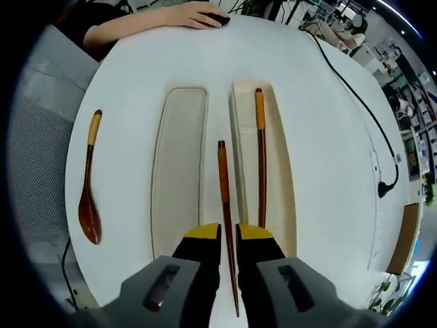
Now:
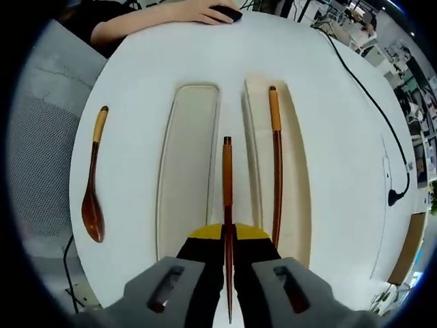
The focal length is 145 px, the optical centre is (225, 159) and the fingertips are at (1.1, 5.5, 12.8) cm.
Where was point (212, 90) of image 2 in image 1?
[200, 93]
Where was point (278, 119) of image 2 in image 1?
[263, 119]
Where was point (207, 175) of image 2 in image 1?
[198, 176]
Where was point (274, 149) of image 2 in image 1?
[259, 148]
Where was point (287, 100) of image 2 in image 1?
[272, 101]
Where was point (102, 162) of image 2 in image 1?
[97, 166]
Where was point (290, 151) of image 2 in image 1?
[274, 149]
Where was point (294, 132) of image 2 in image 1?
[278, 131]
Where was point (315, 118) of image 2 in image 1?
[298, 117]
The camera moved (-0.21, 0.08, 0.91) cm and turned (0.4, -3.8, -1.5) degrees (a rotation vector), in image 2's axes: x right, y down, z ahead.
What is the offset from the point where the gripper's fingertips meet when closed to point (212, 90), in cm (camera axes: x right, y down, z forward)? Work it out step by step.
In image 1: (200, 93)
Lens distortion: small
Corrected for the turn = (200, 93) rotated by (-0.4, 3.8, 1.5) degrees = (212, 94)
Disparity in y = 94 − 90 = 4 px, too small to triangulate
Depth by eye ≈ 15.8 cm
Right of the camera ≈ -1.6 cm
Down from the camera ≈ -8.2 cm
From the fingertips = (right, down, depth) − fingertips = (-1.6, -8.2, 15.8) − (1.1, 5.5, 12.8) = (-2.7, -13.7, 3.0) cm
Between the fingers? no
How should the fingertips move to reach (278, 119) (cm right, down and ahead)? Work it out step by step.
In image 1: (263, 119)
Lens distortion: small
Corrected for the turn = (263, 119) rotated by (-0.4, 3.8, 1.5) degrees = (274, 120)
Disparity in x = 274 − 278 = -4 px, too small to triangulate
Depth by eye ≈ 14.2 cm
Right of the camera ≈ 5.6 cm
Down from the camera ≈ -4.3 cm
From the fingertips = (right, down, depth) − fingertips = (5.6, -4.3, 14.2) − (1.1, 5.5, 12.8) = (4.5, -9.8, 1.4) cm
Between the fingers? no
